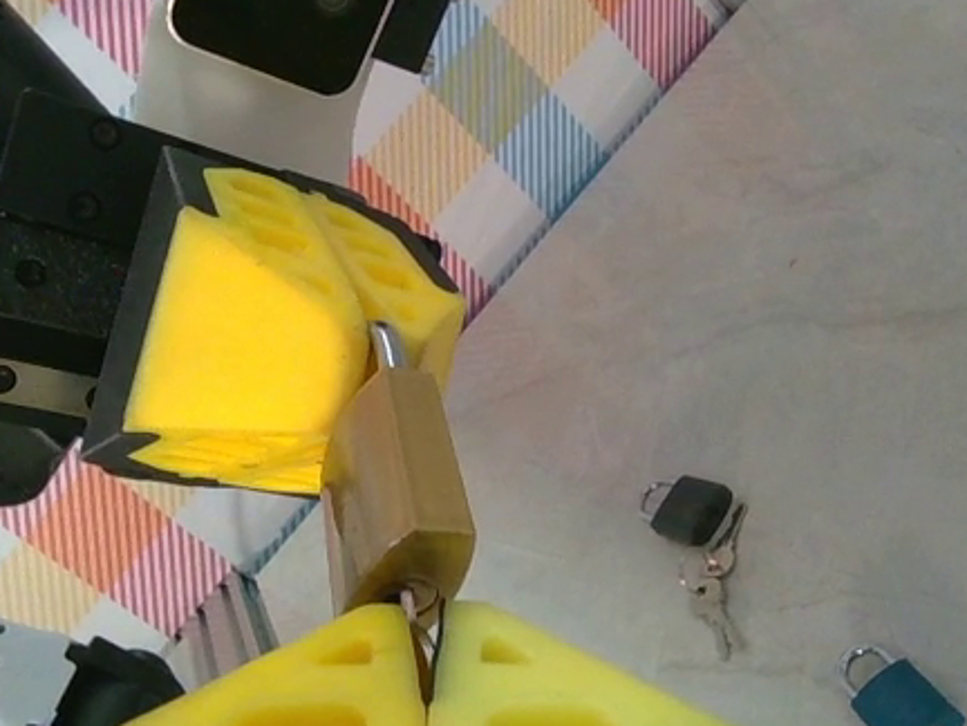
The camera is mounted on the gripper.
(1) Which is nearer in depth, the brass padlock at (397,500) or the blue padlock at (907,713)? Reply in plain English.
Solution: The brass padlock is closer to the camera.
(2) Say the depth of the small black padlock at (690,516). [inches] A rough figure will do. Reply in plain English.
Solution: Approximately 16 inches.
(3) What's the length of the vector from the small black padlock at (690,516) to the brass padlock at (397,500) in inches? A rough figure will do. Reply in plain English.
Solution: roughly 13 inches
